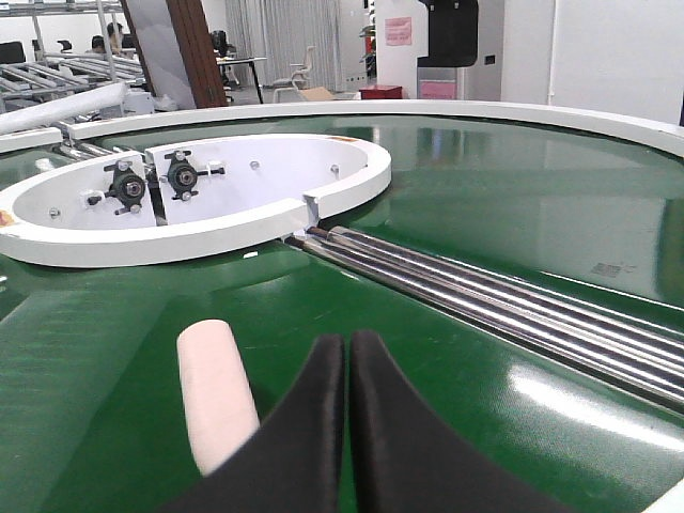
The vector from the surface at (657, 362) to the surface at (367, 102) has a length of 1.363m.
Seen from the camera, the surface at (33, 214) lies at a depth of 0.829m.
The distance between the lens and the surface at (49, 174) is 0.925m.
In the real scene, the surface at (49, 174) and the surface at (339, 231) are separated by 0.562m, point to point.
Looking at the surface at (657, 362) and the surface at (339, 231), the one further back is the surface at (339, 231).
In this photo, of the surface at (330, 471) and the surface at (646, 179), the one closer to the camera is the surface at (330, 471).
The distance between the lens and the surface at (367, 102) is 1.647m.
